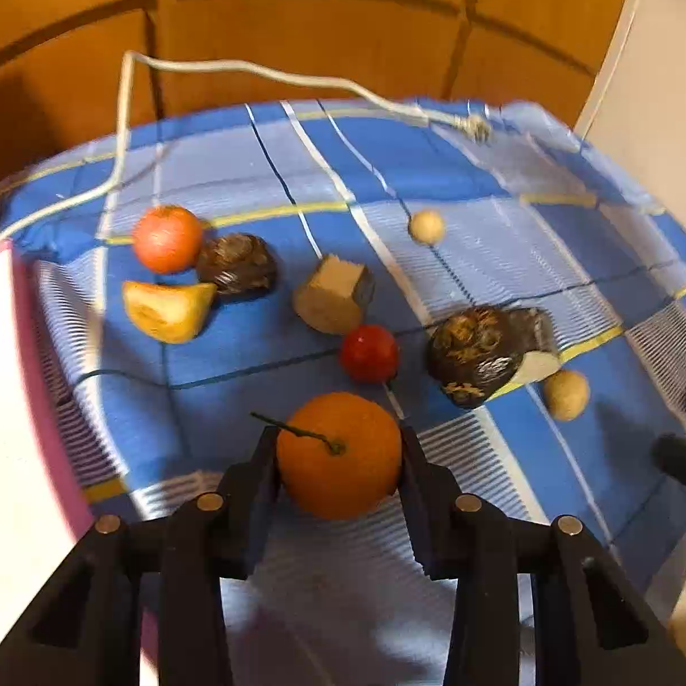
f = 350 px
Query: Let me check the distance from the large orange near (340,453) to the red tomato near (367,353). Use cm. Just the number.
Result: 5.8
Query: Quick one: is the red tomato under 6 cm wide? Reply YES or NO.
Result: YES.
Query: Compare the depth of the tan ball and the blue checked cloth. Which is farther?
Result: blue checked cloth
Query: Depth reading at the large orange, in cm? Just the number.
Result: 9.7
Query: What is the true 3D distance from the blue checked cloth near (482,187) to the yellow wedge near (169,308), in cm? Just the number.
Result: 27.9
